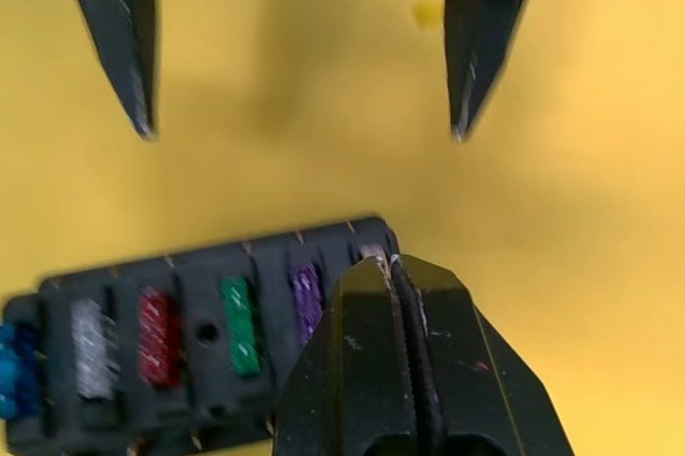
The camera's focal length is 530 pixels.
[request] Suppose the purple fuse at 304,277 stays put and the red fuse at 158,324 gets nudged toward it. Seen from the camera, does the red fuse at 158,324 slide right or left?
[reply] right
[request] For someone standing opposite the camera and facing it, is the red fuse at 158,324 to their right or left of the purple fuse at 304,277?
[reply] right
